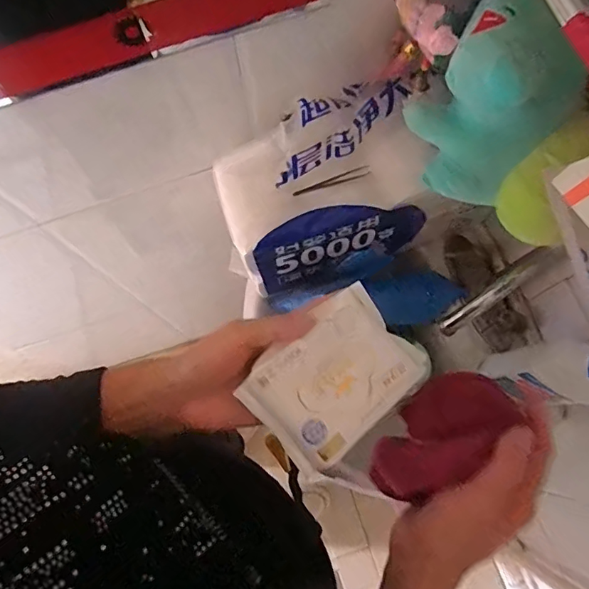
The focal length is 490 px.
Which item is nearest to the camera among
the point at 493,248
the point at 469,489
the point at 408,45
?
the point at 469,489

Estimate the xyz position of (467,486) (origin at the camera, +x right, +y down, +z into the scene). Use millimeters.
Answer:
(115, 128, 333)

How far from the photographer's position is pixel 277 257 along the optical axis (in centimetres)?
59.8

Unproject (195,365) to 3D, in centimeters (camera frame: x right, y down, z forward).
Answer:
(-7.6, 5.4, 37.7)

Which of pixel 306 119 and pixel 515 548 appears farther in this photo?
pixel 515 548

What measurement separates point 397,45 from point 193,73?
0.213m

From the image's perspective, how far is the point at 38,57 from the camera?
0.392 m

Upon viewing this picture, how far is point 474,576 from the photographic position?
1367mm

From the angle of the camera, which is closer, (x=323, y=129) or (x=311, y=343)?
(x=311, y=343)

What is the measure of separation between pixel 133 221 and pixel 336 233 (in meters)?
0.305

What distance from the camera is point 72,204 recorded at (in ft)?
2.000

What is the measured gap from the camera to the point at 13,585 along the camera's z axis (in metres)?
0.209

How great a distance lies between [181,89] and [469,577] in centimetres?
143.9

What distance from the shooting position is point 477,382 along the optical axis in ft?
1.234

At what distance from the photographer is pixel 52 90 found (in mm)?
429

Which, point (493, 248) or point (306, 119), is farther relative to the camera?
point (493, 248)

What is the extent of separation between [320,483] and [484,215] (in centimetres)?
91.3

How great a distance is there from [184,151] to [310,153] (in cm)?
16.4

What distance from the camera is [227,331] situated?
0.377 metres

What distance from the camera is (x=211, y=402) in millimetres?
381

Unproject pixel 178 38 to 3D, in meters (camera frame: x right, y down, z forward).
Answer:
(-0.103, -0.227, 0.430)

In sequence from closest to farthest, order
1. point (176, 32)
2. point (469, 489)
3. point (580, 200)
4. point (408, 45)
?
point (580, 200) → point (469, 489) → point (176, 32) → point (408, 45)
